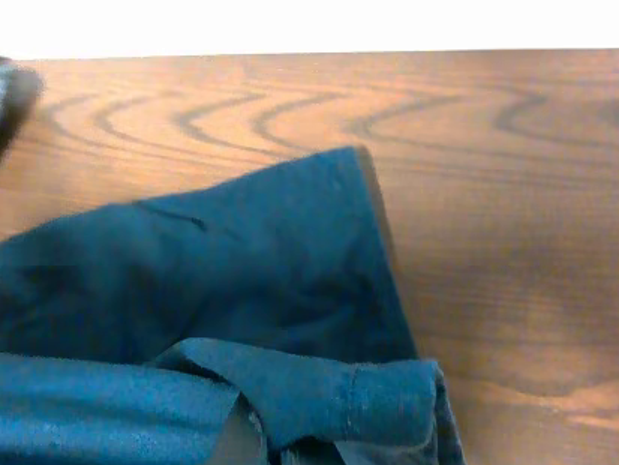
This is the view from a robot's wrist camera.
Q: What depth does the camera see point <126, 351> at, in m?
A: 0.43
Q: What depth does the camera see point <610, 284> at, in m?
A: 0.39
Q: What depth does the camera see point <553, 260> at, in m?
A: 0.40
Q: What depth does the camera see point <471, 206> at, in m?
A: 0.44
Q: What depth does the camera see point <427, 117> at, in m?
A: 0.49
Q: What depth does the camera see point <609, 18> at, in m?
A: 0.46
